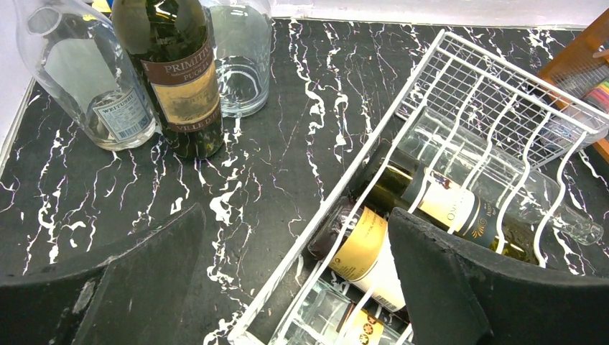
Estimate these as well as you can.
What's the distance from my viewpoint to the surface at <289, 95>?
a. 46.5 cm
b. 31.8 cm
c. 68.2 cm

a.

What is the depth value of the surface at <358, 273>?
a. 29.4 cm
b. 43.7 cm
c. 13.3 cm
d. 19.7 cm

a.

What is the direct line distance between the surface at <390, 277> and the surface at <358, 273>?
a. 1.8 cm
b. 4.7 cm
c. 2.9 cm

c.

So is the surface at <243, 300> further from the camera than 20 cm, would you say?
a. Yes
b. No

a.

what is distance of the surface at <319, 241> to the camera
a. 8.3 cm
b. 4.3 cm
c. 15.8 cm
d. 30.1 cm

d.

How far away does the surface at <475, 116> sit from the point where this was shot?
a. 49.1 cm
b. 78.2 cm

a.

